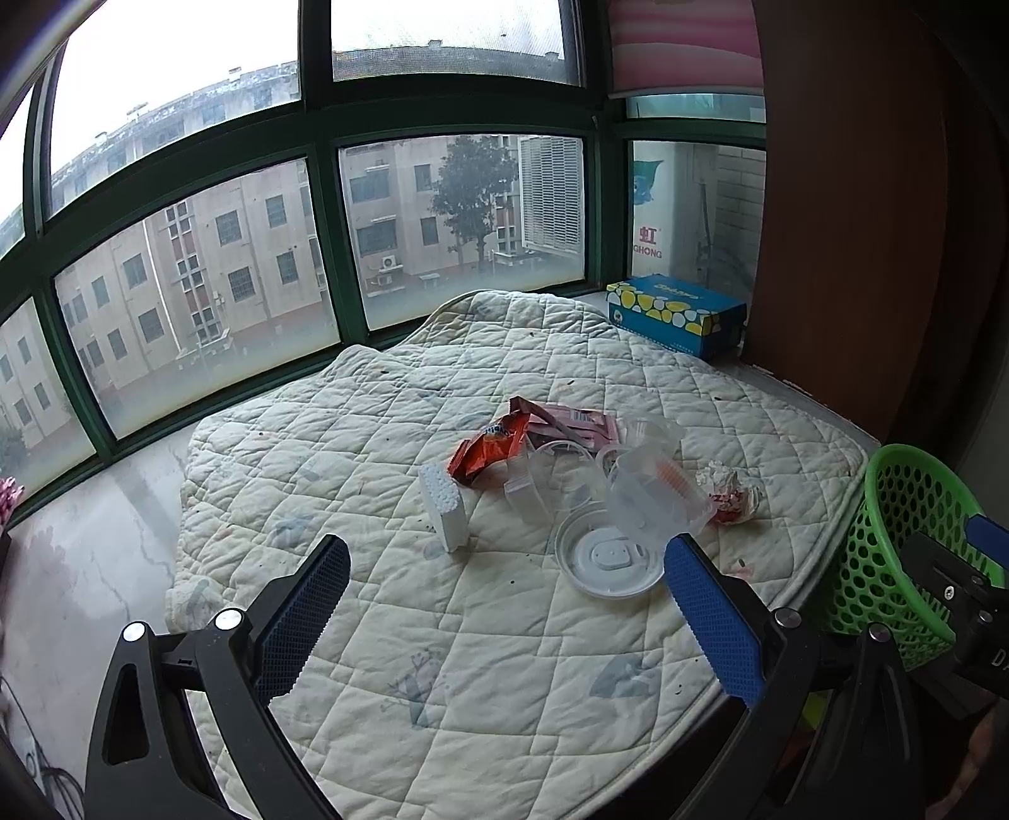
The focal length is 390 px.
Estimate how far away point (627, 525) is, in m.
0.319
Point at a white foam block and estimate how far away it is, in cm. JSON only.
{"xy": [444, 505], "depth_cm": 29.2}
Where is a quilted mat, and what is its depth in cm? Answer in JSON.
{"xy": [478, 669], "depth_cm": 23.7}
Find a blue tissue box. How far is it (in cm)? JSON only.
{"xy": [678, 313], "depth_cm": 55.9}
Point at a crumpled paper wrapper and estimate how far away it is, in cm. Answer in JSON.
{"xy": [732, 489], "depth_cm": 30.0}
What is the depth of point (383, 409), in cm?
52.6
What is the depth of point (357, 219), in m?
0.602
